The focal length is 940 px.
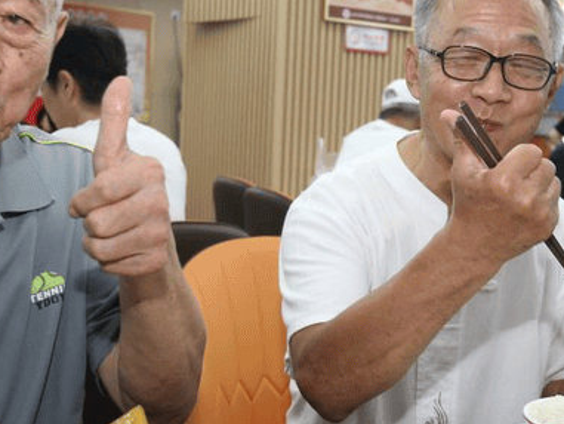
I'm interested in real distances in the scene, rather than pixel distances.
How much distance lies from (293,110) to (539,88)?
411 centimetres

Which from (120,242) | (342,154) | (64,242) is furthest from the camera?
(342,154)

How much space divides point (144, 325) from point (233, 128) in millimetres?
4801

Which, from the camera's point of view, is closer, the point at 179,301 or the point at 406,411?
the point at 179,301

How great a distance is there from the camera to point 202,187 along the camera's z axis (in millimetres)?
6604

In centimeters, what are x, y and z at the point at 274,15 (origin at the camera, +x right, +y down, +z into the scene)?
(-4, -117, 571)

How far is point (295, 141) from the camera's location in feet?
19.3

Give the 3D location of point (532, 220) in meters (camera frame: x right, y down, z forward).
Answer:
(0.38, 0.01, 1.40)

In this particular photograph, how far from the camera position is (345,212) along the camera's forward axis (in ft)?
5.89

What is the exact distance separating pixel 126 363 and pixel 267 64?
4.45 m

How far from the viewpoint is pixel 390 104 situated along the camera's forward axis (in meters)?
4.55

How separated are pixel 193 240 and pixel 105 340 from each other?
1.25 m

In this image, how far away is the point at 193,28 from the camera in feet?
21.4

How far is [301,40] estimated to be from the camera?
577 cm

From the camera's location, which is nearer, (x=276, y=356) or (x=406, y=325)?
(x=406, y=325)

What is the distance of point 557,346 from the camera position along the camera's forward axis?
1.97m

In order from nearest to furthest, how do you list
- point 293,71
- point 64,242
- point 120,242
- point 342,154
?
point 120,242
point 64,242
point 342,154
point 293,71

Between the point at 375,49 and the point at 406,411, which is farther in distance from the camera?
the point at 375,49

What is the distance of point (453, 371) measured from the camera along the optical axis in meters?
1.80

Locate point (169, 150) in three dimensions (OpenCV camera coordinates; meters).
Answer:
(-0.44, -0.24, 3.77)

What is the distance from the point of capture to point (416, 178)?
1.88 m

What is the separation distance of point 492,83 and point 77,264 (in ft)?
2.68

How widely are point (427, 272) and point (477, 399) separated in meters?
0.52
